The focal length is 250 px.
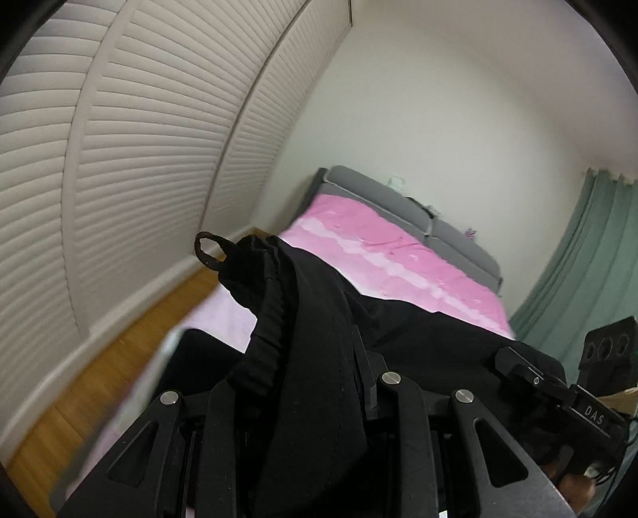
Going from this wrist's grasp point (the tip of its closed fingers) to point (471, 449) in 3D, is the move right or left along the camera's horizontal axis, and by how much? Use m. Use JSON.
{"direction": "right", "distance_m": 0.042}

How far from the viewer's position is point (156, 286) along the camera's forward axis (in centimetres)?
103.5

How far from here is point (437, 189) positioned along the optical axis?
6.101 feet

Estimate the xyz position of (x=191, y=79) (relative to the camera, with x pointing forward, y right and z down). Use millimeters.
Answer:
(593, -442, -683)

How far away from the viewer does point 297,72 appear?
1257mm

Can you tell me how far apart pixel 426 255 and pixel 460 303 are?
37.0 centimetres

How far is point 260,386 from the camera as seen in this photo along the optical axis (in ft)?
0.250

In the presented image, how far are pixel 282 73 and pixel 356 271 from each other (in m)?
1.239

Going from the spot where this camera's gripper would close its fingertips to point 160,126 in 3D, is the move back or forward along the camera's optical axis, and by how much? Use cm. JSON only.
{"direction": "forward", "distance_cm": 47.9}

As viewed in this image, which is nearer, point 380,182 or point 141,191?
point 141,191

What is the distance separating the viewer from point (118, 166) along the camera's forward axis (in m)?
0.522

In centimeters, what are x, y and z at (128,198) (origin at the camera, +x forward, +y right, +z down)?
(64.0, -64.9, -25.1)

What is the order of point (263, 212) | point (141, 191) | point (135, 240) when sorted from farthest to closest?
point (263, 212) > point (135, 240) > point (141, 191)

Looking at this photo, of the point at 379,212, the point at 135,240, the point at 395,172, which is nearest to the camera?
the point at 135,240

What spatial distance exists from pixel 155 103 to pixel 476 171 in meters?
2.328

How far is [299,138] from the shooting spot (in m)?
1.884

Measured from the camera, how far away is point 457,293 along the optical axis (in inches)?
50.27

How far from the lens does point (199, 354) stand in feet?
0.907

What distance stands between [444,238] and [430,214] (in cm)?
23.2

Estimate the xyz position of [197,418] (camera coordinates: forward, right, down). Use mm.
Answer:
(65, -40, 50)

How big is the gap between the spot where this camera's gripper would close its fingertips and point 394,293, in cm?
82.8

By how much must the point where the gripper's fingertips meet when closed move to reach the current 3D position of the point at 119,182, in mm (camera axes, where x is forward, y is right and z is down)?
(429, -629, -316)

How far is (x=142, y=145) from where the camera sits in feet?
1.901

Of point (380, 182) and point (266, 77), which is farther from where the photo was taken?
point (380, 182)

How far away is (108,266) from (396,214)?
1.775m

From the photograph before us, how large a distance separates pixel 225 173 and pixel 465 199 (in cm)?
194.6

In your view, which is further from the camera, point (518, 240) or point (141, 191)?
point (518, 240)
